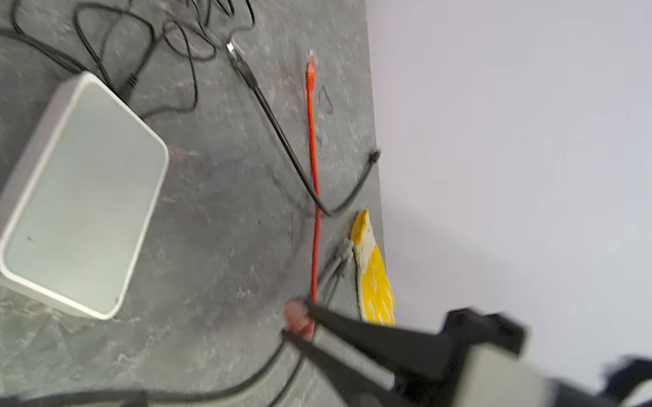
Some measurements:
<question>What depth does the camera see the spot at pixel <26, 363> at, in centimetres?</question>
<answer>17.2 centimetres, roughly.</answer>
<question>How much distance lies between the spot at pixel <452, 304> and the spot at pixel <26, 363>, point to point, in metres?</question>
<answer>I get 0.724 metres.</answer>
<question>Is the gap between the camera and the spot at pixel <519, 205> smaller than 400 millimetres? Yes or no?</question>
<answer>no</answer>
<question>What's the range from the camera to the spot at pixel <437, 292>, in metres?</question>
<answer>Estimated at 0.807 metres.</answer>
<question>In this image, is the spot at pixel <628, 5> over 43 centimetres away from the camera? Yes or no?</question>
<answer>yes</answer>
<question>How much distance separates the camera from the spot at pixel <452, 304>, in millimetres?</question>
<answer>Its depth is about 799 millimetres.</answer>
